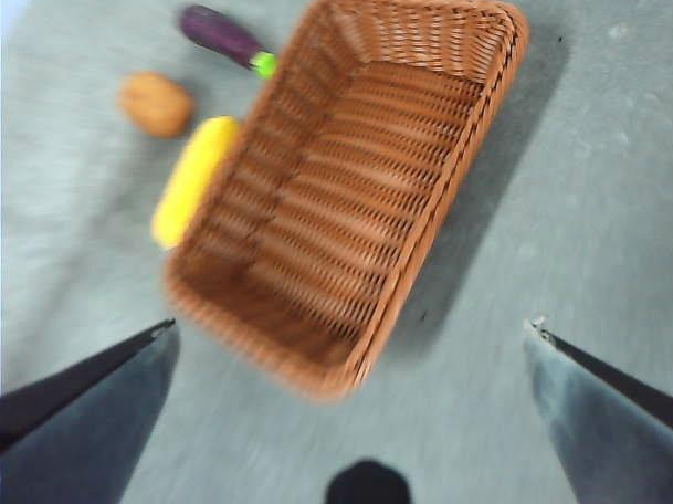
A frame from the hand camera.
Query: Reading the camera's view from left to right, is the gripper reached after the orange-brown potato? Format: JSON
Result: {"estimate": "yes"}
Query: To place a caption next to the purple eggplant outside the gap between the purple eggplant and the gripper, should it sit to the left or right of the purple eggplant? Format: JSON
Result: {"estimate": "left"}
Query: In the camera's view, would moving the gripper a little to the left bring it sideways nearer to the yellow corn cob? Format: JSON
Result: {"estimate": "yes"}
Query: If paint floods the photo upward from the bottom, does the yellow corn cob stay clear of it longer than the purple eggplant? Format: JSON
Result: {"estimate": "no"}
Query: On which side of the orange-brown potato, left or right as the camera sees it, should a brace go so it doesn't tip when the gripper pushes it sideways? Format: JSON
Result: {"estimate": "left"}
